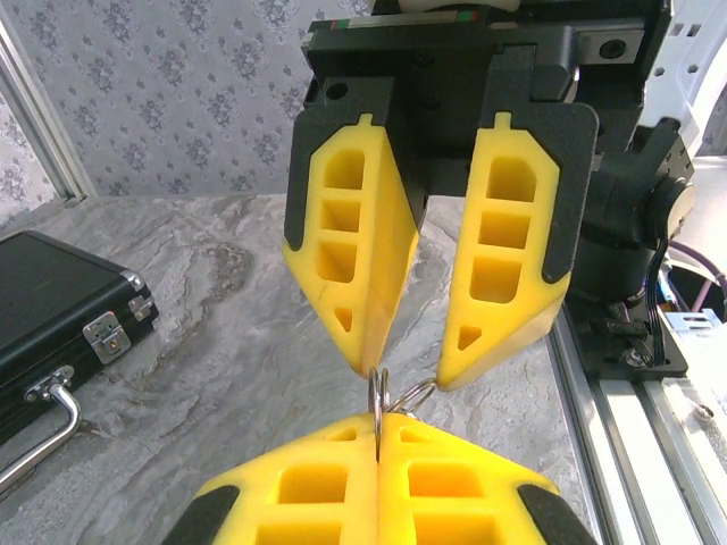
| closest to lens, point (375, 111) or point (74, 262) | Point (375, 111) |
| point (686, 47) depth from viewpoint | 0.282m |
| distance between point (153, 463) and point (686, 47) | 0.445m |
